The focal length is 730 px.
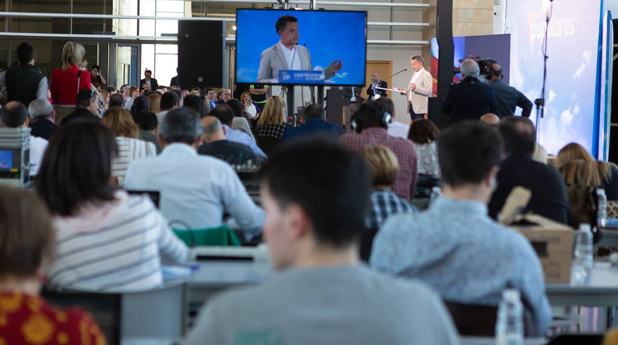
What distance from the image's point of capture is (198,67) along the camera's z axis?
8023 mm

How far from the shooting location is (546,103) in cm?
940

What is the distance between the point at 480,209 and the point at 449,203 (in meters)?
0.08

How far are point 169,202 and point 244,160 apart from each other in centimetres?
131

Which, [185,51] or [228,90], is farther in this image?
[228,90]

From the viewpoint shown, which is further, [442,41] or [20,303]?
[442,41]

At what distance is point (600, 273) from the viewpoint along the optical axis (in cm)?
272

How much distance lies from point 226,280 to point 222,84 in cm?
570

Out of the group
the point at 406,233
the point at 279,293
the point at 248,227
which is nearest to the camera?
the point at 279,293

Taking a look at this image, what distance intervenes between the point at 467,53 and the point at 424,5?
4151mm

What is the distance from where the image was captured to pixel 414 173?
4.81 metres

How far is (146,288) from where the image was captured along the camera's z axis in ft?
7.17

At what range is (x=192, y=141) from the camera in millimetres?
3764

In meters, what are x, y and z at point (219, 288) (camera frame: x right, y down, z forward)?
(-0.29, 0.38, 2.39)

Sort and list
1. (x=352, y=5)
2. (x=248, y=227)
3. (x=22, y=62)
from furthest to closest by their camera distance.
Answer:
(x=352, y=5)
(x=22, y=62)
(x=248, y=227)

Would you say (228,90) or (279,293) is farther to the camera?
(228,90)

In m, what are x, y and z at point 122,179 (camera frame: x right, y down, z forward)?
(-1.25, 0.04, 4.88)

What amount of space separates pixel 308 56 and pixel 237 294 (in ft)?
23.2

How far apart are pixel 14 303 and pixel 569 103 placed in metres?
8.41

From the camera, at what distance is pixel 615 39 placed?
8812mm

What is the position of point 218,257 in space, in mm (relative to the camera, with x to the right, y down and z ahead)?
(-333, 313, 2693)

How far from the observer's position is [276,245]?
113 cm

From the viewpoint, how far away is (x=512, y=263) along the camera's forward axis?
1876 millimetres
